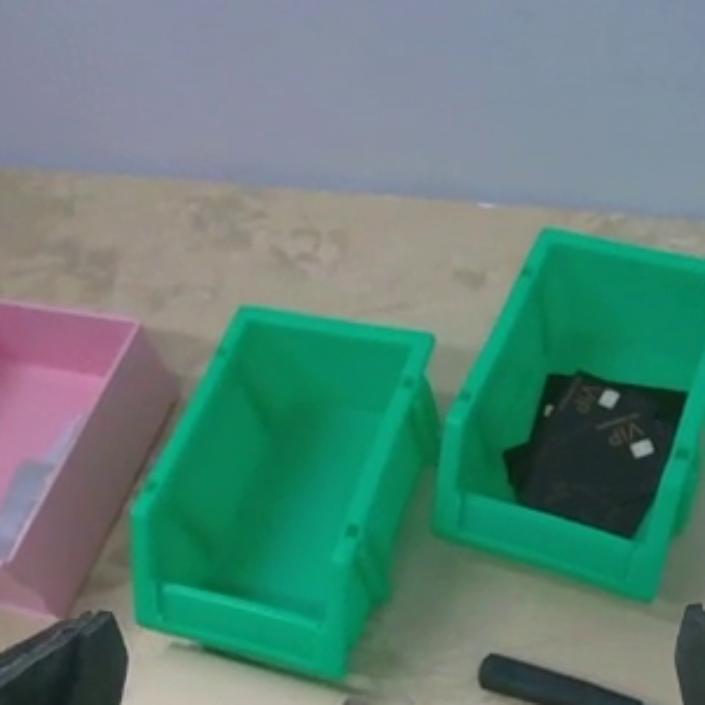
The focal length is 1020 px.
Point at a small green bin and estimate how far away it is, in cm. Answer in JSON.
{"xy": [626, 312], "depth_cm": 59.0}
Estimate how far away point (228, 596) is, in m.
0.568
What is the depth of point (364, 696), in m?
0.523
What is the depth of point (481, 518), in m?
0.528
